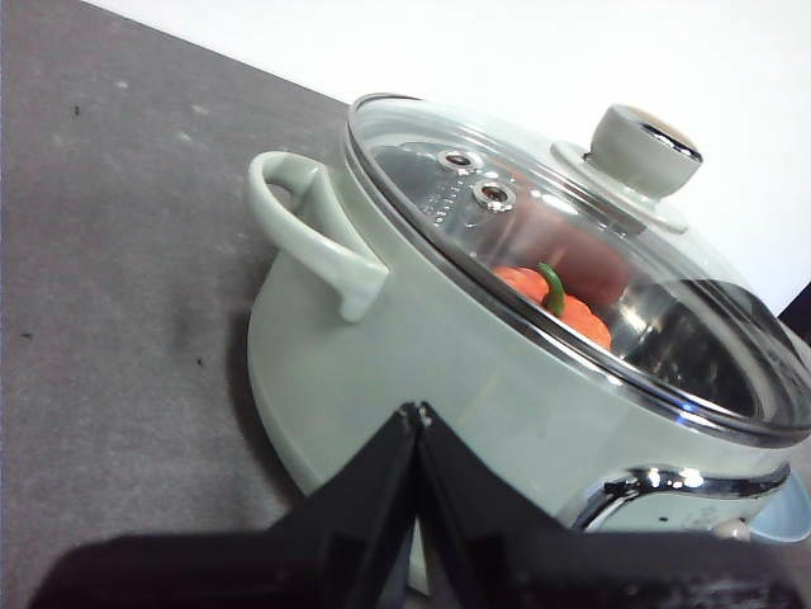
1. Are my fingertips within 0.1 meters of the steamer at pixel (407,367)?
yes
2. what's the forward distance to the orange pumpkin at pixel (564,305) from the fingertips along the gripper's axis
Report lengths in meters.
The forward distance from the fingertips along the tool axis to the orange pumpkin at pixel (564,305) is 0.158 meters.
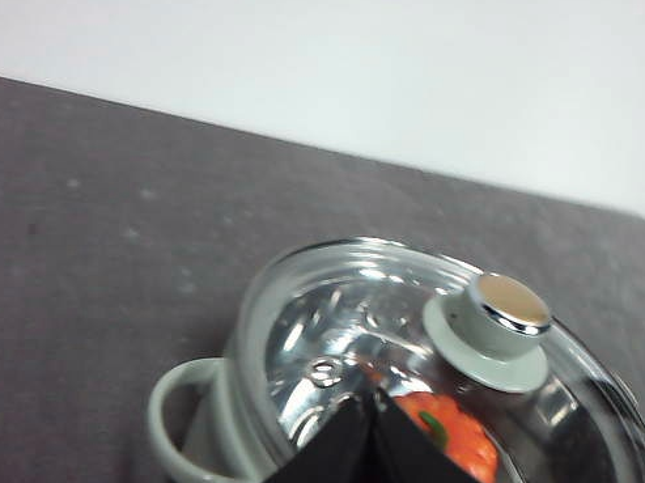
3. Are my fingertips within 0.3 meters of the orange-red pumpkin at pixel (458,437)?
yes
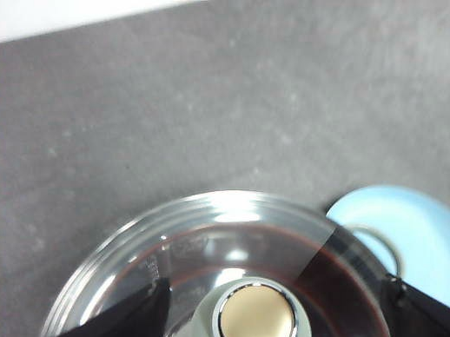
4. Are my fingertips within 0.2 meters of the round knob?
yes
